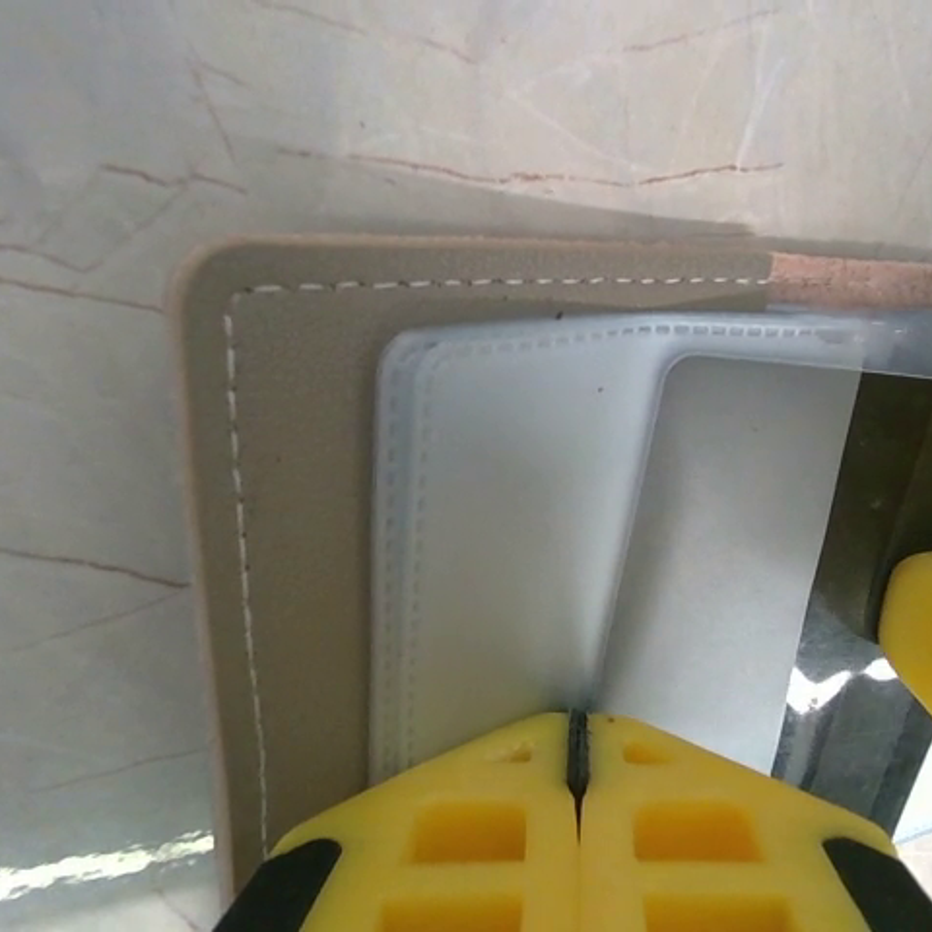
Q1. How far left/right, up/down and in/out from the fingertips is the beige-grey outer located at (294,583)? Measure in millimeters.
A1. Left by 27 millimeters, up by 31 millimeters, back by 9 millimeters.

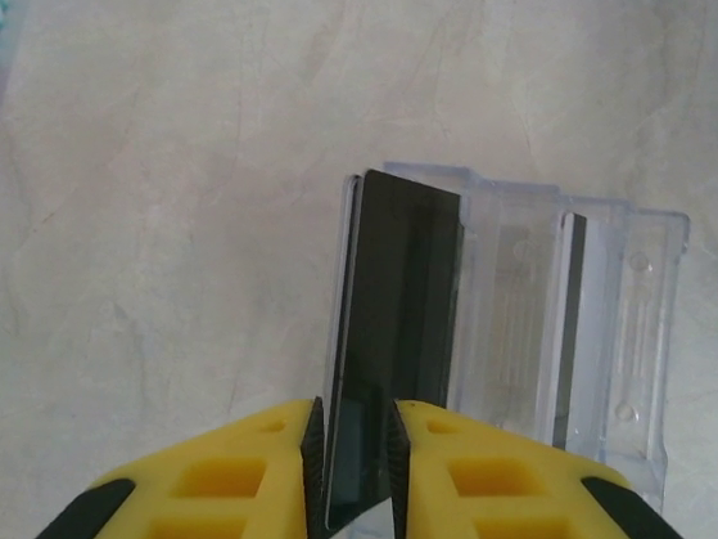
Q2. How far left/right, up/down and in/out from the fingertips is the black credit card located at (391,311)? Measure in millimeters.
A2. Right by 9 millimeters, up by 0 millimeters, forward by 37 millimeters.

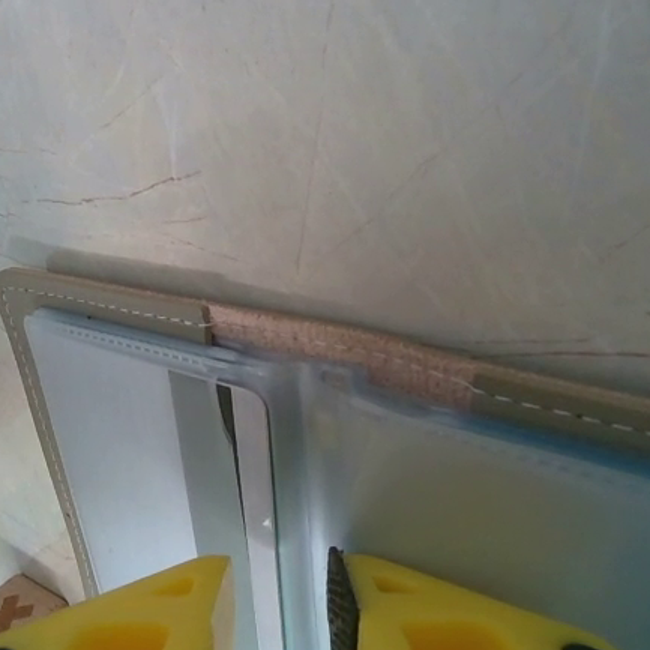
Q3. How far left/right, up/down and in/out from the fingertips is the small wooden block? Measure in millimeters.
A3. Left by 94 millimeters, down by 92 millimeters, forward by 72 millimeters.

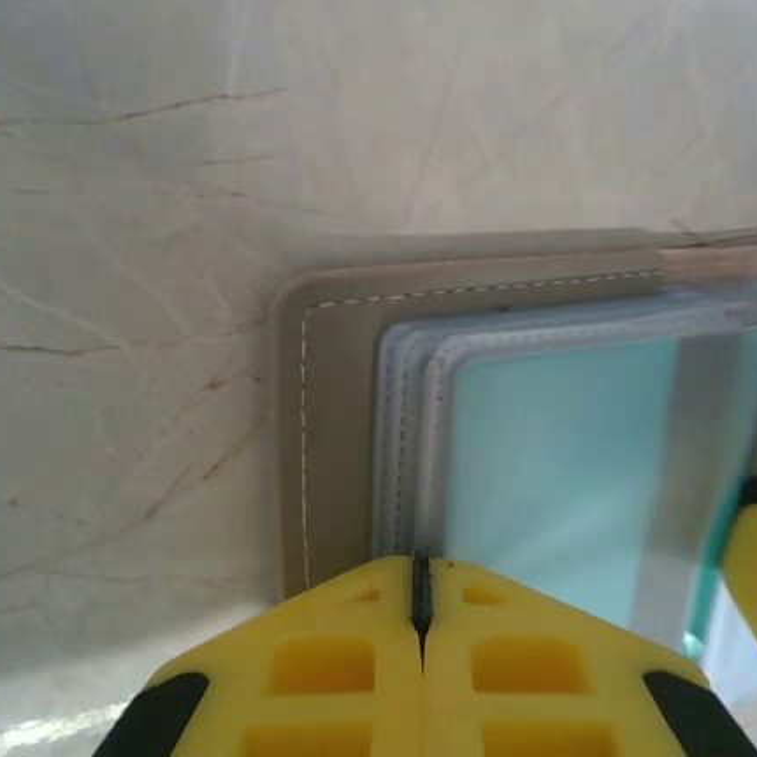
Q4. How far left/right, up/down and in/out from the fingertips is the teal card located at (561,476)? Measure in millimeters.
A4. Right by 20 millimeters, up by 11 millimeters, forward by 12 millimeters.

